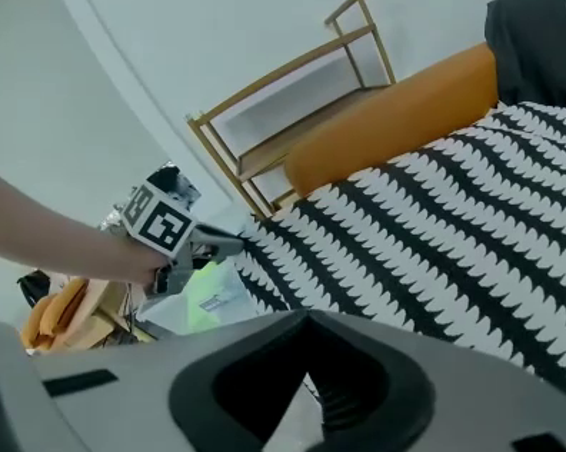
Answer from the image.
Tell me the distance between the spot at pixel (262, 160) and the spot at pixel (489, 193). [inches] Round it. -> 29
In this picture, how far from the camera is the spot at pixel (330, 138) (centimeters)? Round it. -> 36
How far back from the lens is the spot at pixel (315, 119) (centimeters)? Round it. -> 88
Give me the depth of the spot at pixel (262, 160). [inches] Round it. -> 32
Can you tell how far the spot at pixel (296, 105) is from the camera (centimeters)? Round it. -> 97
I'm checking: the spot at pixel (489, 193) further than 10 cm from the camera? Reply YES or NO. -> YES
